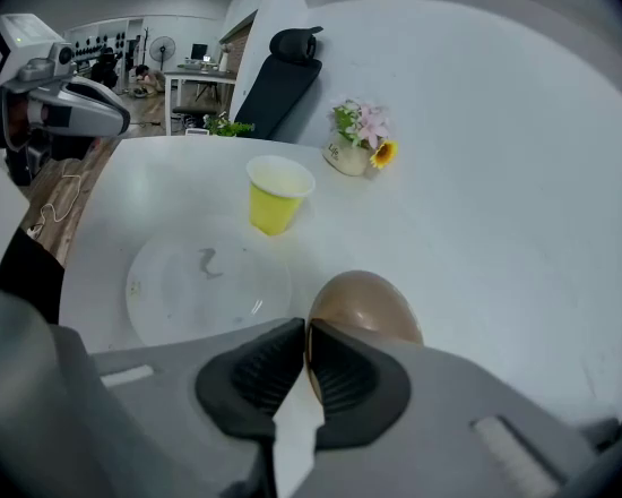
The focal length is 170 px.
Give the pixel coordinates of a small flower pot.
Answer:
(360, 144)

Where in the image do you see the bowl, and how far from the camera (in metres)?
(362, 306), 0.132 metres

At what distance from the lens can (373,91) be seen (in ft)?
1.189

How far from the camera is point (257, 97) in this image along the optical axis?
24.78 inches

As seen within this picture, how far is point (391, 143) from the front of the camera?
347mm

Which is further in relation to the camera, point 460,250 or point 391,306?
point 460,250

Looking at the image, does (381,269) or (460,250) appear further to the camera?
(460,250)

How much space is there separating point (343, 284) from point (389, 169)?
406 mm

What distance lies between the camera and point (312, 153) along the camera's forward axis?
1.381 feet

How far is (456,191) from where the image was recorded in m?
0.290

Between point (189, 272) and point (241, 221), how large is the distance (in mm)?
88

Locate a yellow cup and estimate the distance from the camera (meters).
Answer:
[275, 196], 0.155 meters

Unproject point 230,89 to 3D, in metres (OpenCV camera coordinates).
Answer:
(-1.196, -2.298, 1.756)

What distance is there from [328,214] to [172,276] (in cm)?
23.2

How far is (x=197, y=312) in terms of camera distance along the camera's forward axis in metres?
0.126

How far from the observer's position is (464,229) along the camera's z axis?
0.294 meters

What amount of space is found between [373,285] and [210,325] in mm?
138

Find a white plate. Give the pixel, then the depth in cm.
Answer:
(212,283), 14.5 cm

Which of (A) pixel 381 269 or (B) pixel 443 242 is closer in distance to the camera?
(A) pixel 381 269

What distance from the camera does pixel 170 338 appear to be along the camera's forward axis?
0.104m

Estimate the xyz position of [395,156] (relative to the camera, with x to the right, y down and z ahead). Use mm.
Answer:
(221, -237, 382)
